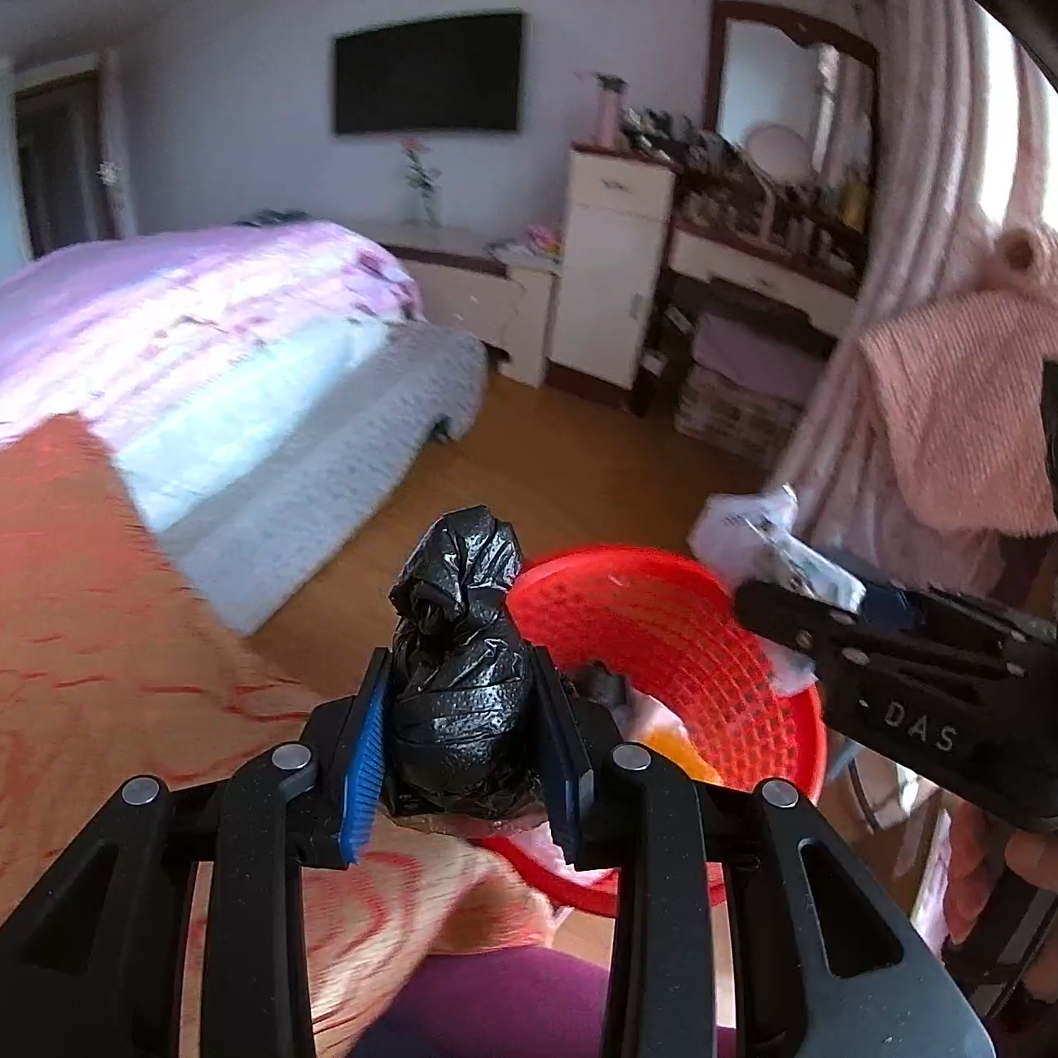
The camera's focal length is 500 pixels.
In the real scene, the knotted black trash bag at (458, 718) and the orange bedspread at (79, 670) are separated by 17.0 cm, point to point.
